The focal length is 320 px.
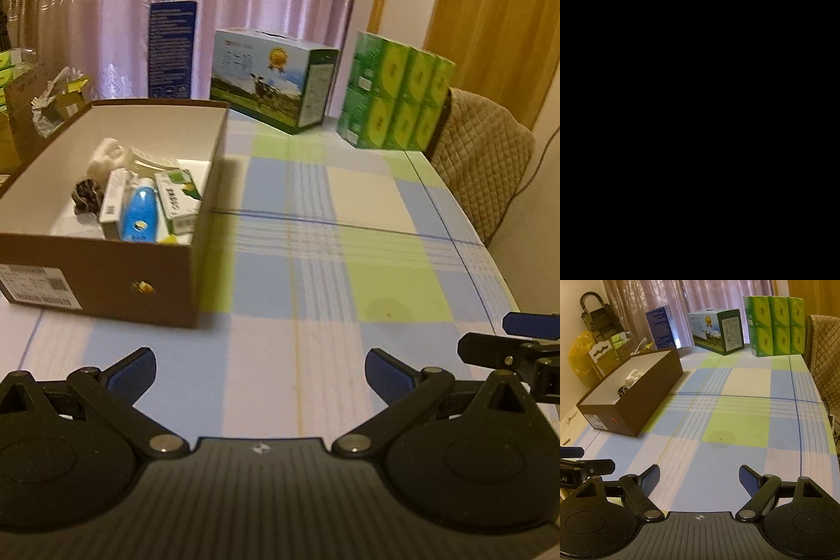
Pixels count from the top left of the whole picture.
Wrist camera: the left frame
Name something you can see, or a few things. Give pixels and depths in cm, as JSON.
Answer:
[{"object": "blue bottle", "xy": [143, 213], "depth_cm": 37.5}, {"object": "brown box", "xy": [105, 276], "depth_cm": 24.6}]

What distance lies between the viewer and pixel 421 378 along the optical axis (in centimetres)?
9.3

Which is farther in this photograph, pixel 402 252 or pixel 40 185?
pixel 402 252

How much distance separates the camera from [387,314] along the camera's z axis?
39.2 cm

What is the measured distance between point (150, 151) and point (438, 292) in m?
0.500

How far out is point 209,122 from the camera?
1.476 feet

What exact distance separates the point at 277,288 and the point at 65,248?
25.2 cm

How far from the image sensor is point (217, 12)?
1.054 m

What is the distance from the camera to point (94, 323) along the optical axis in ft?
1.010

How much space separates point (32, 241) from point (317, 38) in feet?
4.808

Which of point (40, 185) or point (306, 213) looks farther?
point (306, 213)

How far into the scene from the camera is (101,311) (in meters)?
0.293

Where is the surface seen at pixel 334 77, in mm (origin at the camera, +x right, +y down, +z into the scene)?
(123, -443, 602)

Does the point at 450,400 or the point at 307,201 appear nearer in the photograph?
the point at 450,400

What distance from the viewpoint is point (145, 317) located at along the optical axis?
30.2 cm

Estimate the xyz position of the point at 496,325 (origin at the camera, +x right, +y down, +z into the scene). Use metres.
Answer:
(0.314, 0.065, 0.387)

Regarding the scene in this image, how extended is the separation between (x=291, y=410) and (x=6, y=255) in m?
0.317

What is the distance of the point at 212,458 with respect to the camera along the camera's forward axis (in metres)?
0.056
